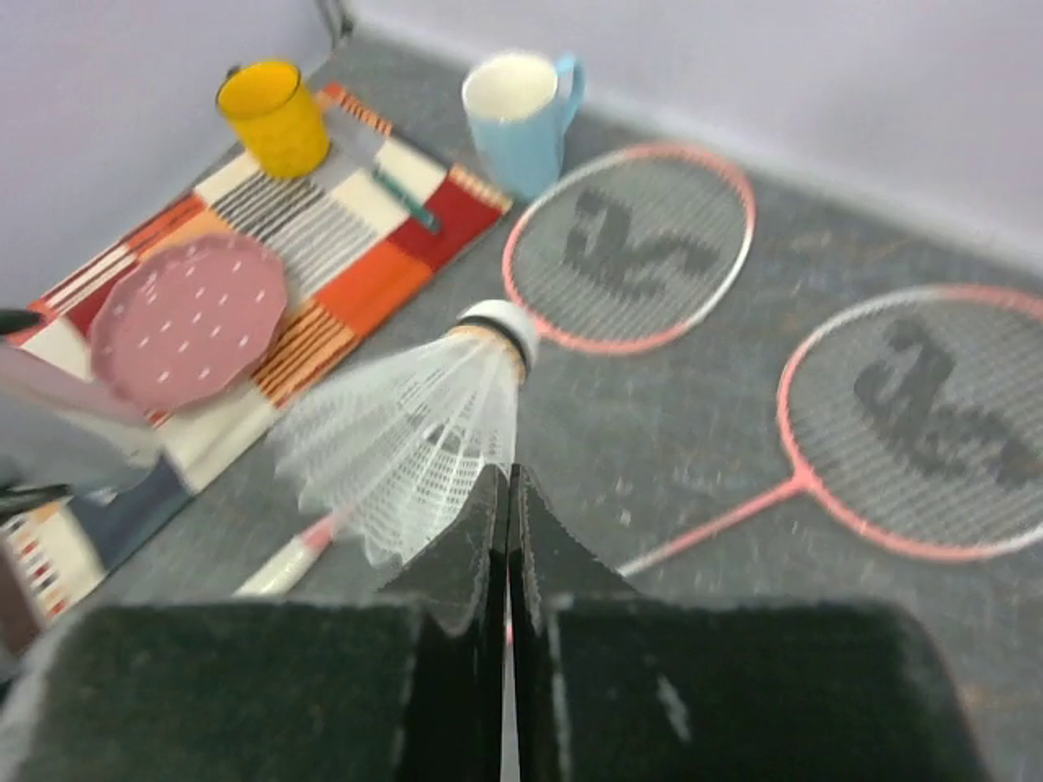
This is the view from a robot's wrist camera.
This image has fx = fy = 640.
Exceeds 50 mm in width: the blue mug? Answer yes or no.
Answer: yes
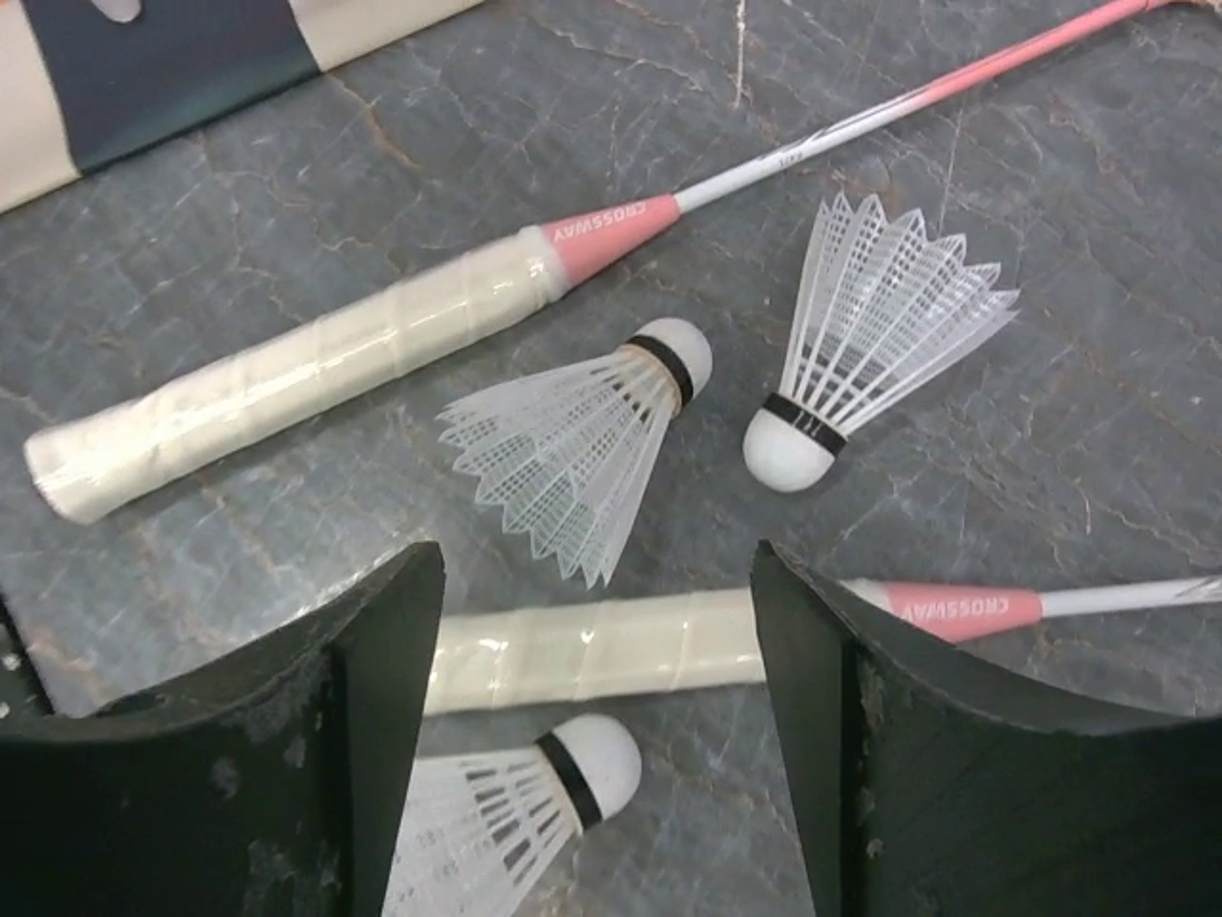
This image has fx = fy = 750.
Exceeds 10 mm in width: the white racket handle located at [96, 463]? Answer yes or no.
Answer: yes
